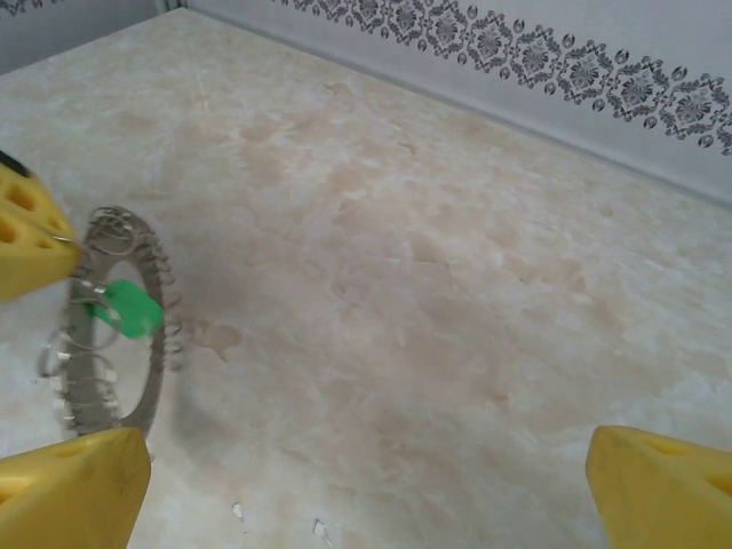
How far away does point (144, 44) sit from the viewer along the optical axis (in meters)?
0.656

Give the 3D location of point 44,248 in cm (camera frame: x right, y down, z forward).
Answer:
(-12.4, -1.2, 17.2)

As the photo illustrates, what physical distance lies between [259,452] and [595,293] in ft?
1.015

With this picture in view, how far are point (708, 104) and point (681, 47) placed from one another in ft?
0.220

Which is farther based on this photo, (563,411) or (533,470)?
(563,411)

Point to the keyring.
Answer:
(114, 332)

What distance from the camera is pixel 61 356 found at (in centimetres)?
17.9

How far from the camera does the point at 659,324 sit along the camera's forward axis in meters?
0.379

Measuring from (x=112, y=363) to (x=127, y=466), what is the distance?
284 millimetres

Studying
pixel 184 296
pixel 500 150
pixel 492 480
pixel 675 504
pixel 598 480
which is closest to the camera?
pixel 675 504

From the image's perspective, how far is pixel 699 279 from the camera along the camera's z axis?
1.357 ft

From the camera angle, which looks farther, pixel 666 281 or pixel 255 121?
pixel 255 121

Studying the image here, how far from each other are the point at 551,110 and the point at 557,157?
7.3 centimetres

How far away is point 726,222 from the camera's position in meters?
0.467

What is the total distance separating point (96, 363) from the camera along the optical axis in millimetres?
196

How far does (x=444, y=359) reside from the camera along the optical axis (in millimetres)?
348

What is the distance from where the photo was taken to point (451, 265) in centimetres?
40.9

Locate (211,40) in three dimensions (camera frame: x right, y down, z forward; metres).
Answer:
(-0.234, -0.360, 0.672)
